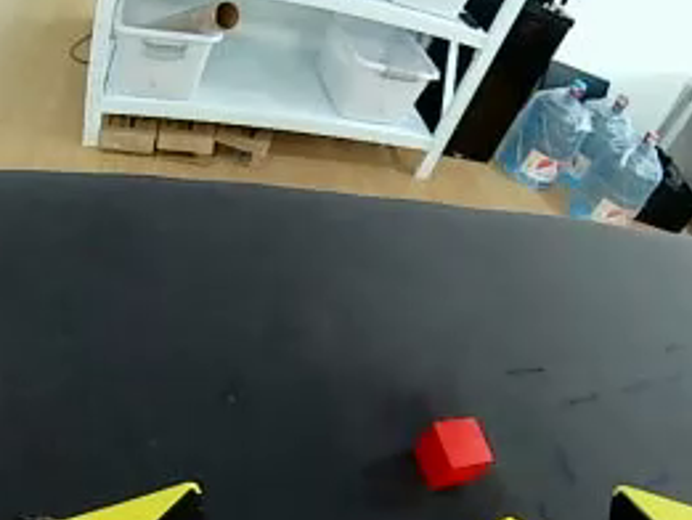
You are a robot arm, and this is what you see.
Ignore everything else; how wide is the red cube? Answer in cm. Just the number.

3.9

